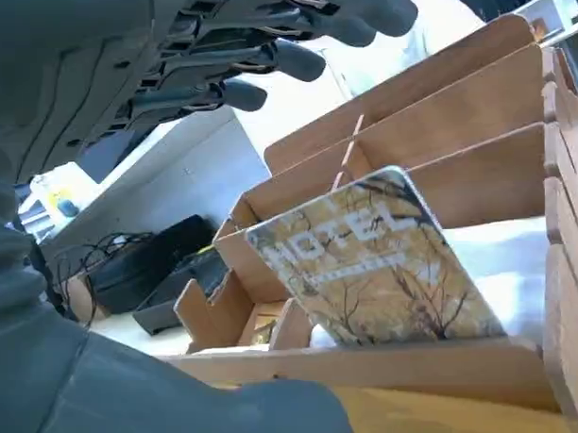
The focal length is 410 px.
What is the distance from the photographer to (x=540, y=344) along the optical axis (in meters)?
0.092

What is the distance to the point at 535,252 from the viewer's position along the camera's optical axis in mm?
119

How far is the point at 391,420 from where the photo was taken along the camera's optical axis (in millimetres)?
122

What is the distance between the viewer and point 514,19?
175mm

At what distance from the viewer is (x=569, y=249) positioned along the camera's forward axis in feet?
0.332

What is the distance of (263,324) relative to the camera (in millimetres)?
248

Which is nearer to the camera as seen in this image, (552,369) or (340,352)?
(552,369)

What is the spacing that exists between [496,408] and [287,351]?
0.070 meters

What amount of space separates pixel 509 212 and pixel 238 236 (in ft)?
0.501

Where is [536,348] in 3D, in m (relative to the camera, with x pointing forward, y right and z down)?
(0.085, 0.055, 0.029)

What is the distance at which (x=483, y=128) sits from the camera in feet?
0.593

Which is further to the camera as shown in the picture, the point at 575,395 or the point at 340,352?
the point at 340,352

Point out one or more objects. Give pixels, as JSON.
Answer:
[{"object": "card", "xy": [377, 262]}]

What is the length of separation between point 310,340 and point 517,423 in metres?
0.083

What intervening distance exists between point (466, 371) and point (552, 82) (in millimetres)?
107

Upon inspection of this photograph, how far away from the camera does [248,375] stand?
0.539 feet

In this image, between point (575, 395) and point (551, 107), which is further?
point (551, 107)

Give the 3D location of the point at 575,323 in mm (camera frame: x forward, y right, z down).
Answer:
(91, 68, 25)
